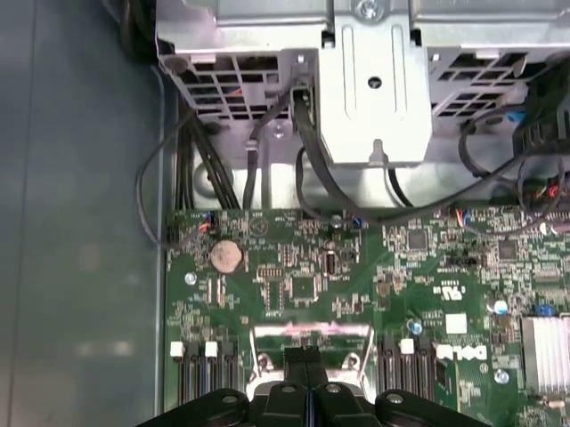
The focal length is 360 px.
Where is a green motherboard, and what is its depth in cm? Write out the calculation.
Position in the image: (416, 306)
Endpoints: (166, 317), (564, 317)
Apparent size = 564 - 166 = 398 px
Real size: about 24.9 cm
Distance from the camera = focal length * real size / apparent size = 360 * 24.9 / 398 = 22.5 cm
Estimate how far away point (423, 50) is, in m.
0.155
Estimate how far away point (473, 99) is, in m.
0.212
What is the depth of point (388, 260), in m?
0.227
